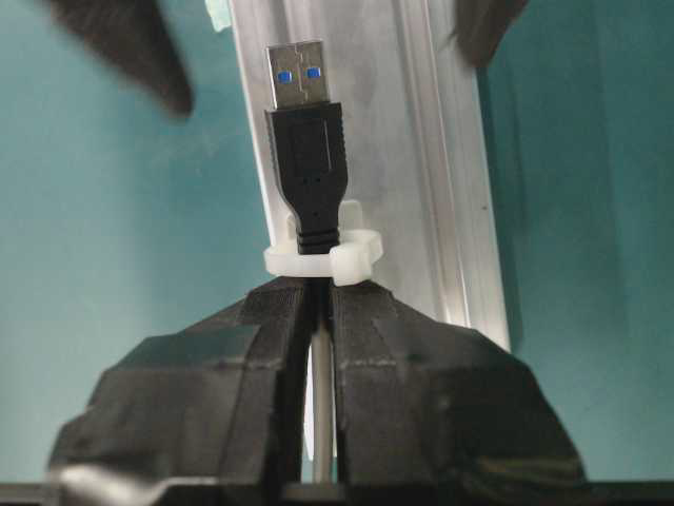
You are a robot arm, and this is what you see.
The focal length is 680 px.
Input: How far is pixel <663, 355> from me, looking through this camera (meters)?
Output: roughly 0.216 m
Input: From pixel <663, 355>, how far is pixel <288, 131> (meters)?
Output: roughly 0.144 m
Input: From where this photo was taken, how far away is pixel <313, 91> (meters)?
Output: roughly 0.152 m
